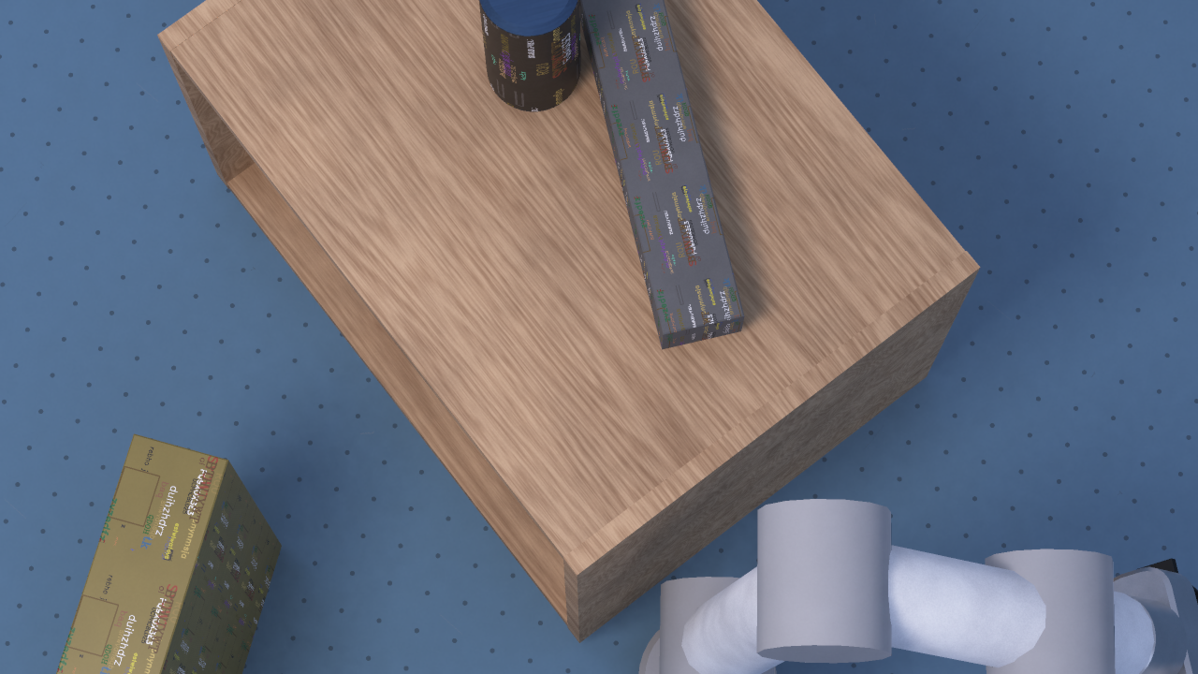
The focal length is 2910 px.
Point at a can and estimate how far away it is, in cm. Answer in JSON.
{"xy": [532, 51], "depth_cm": 153.6}
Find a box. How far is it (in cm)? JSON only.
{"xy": [662, 170], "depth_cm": 159.3}
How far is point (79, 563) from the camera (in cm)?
185.2
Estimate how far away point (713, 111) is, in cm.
164.0
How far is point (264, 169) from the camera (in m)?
1.631
